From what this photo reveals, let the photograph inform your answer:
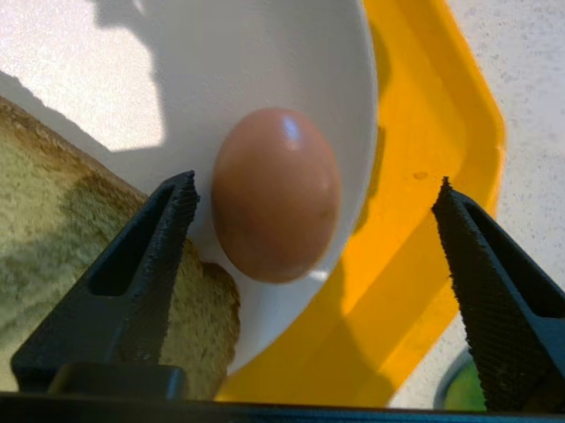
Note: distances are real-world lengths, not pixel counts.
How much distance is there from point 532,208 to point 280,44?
20.2cm

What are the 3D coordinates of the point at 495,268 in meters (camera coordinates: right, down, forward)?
(0.048, 0.013, 0.085)

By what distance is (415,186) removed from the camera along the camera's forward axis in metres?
0.20

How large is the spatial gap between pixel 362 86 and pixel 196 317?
106 millimetres

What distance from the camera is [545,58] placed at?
0.661 ft

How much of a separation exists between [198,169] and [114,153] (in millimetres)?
30

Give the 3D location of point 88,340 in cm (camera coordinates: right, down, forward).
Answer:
(-3.4, 2.2, 6.5)

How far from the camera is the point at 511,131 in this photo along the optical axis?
0.690ft

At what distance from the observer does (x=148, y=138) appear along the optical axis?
0.438 feet

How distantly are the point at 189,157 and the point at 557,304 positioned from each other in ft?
0.39

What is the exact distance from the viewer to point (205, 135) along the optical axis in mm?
142

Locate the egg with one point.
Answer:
(275, 193)

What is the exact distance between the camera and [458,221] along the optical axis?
0.11 metres

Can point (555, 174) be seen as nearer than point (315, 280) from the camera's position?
No

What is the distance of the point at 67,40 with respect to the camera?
115 millimetres

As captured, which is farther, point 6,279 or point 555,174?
point 555,174

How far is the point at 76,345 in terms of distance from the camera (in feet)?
0.21

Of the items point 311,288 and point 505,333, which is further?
point 311,288
